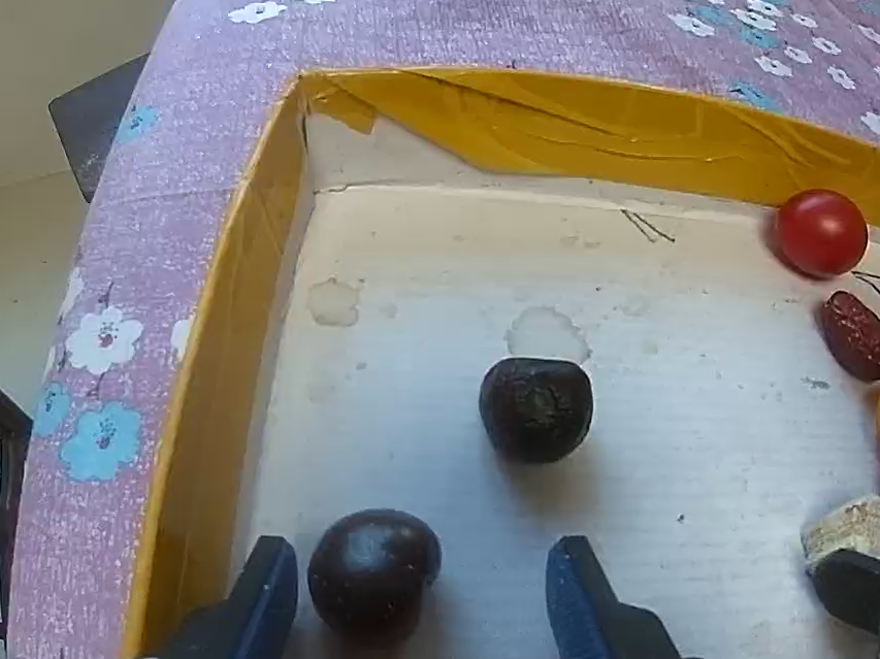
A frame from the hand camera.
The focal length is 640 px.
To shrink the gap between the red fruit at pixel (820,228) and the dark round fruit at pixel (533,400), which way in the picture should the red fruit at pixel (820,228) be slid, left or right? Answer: Left.
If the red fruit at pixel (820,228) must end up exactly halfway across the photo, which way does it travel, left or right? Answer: Left.
